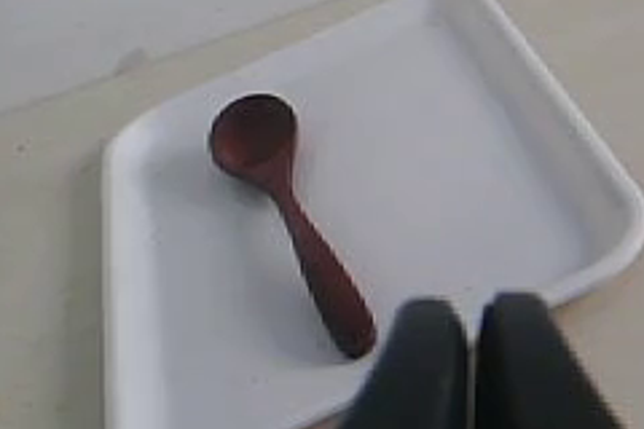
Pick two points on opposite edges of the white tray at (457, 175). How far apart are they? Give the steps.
True span ≈ 19.5 cm
Edge pixels: (108, 326), (572, 102)
Span in the image = sqrt((572 - 108)^2 + (326 - 102)^2) = 515 px
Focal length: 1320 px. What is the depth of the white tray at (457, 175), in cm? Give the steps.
Distance from the camera = focal length * true span / span in the image = 1320 * 19.5 / 515 = 50.0 cm
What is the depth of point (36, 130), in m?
0.687
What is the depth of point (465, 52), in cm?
60.3
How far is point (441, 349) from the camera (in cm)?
10.3
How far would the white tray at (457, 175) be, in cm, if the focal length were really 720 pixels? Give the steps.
Distance from the camera = focal length * true span / span in the image = 720 * 19.5 / 515 = 27.3 cm
